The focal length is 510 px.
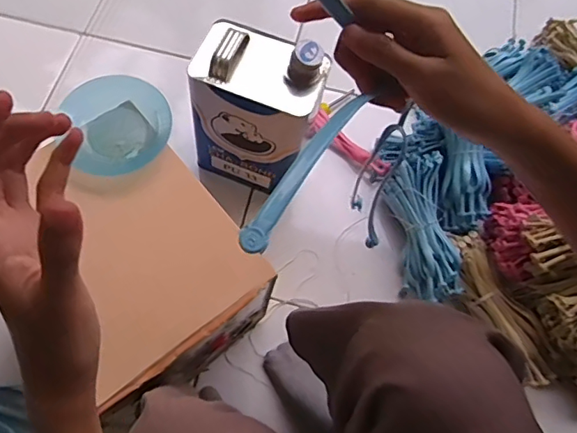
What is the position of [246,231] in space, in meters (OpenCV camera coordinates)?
(-0.022, 0.007, 0.249)

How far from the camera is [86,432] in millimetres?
242

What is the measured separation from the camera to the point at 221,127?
0.69 meters

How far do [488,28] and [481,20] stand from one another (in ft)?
0.07

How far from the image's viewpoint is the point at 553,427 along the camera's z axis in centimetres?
74.1

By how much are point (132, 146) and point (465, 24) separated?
2.781ft

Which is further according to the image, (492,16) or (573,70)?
(492,16)

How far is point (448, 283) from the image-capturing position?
735 mm

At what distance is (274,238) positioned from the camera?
2.717ft

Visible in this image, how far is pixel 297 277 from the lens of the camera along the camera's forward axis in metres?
0.78

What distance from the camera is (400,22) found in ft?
0.96

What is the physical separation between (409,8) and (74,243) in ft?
0.72

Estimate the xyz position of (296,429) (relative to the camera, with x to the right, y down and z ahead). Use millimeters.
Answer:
(7, 282, 688)

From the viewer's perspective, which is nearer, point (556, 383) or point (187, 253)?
point (187, 253)

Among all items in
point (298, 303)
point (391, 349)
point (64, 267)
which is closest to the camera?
point (64, 267)

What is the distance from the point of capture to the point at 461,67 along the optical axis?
0.29m

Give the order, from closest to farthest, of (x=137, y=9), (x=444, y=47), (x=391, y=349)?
(x=444, y=47) < (x=391, y=349) < (x=137, y=9)

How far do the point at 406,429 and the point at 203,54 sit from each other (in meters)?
0.48

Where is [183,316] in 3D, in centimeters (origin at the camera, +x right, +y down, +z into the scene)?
(-11.0, 10.2, 51.6)

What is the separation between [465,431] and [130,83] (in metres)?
0.47

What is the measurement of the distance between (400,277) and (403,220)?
0.281 feet

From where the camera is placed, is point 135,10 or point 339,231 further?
point 135,10

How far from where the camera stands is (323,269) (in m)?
0.77
